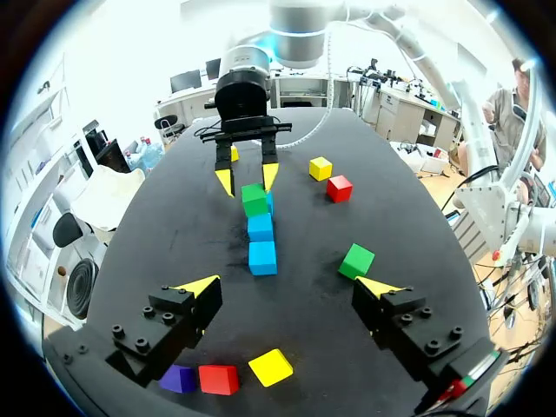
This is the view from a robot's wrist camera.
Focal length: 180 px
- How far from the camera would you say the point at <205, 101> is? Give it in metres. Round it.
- 2.5 metres.
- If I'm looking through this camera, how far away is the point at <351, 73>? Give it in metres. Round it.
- 1.9 metres.
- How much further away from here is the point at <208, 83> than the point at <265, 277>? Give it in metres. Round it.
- 2.0 metres.
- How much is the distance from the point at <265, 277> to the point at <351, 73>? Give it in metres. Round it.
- 2.8 metres.
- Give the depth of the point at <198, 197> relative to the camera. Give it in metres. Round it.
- 0.3 metres.
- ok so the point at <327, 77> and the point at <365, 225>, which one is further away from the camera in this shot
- The point at <327, 77>.
